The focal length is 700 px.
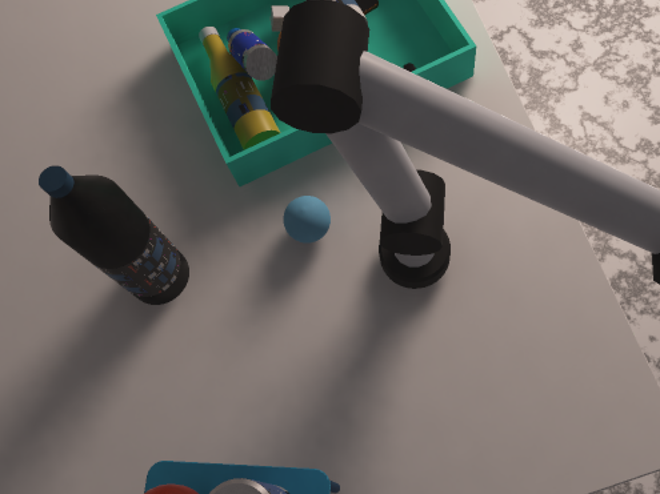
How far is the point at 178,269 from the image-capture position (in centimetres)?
96.8

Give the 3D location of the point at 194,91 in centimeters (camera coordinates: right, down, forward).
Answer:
(-20.1, -23.1, 103.7)

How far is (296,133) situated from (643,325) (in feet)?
3.812

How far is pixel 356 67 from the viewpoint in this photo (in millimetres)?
557

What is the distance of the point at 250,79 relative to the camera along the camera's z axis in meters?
1.064

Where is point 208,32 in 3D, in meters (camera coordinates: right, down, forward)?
(-0.191, -0.340, 1.107)

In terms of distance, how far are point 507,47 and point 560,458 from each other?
1.510 m

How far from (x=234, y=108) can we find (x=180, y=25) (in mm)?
203

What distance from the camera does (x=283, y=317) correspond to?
0.970 m

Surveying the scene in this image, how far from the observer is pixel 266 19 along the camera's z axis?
1160 mm

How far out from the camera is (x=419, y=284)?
938 mm

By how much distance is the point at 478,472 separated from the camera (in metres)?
0.863

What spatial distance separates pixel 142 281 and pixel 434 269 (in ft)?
1.257

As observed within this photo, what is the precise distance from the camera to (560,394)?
88.3cm

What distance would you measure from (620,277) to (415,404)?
3.563 feet

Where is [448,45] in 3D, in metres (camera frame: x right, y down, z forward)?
(0.188, -0.319, 1.093)

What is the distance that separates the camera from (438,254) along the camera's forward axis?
3.073 feet
